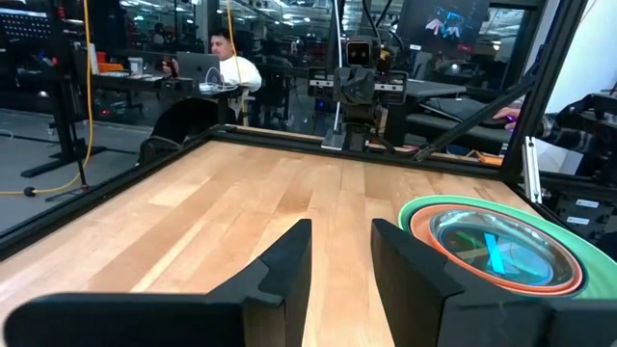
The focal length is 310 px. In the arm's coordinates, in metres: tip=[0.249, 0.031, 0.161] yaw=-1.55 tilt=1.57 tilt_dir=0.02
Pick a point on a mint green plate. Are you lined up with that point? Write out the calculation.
Mint green plate: at (599, 265)
Where the gripper would land if lowered straight down: below the image
Gap right in the image ≈ 0.362 m
Gap up in the image ≈ 0.225 m
Image right, in the arm's axes = (cos(yaw), sin(yaw)) = (cos(-1.55), sin(-1.55)) = (0.021, -1.000)
Image up, in the arm's axes = (-sin(yaw), cos(yaw)) = (1.000, 0.021)
Move = gap right × image right + gap up × image up = 0.362 × (0.021, -1.000) + 0.225 × (1.000, 0.021) = (0.233, -0.357) m
New position = tip + move = (0.249, 0.031) + (0.233, -0.357) = (0.482, -0.326) m
Length of the move = √(0.233² + (-0.357)²) = 0.426 m
Lined up (within 0.02 m)? 0.426 ≥ 0.02, so no
